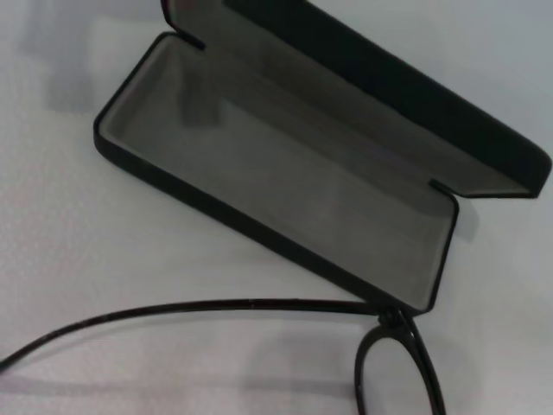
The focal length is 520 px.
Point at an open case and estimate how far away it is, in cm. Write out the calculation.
Pixel: (285, 199)
Opposite edges: (149, 48), (456, 218)
Apparent span = sqrt((456 - 149)^2 + (218 - 48)^2) = 351 px
Real span: about 18.3 cm
Depth = focal length * real span / apparent span = 520 * 18.3 / 351 = 27.1 cm
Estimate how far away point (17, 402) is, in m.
0.19
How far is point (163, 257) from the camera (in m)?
0.23
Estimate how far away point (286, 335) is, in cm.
23.8
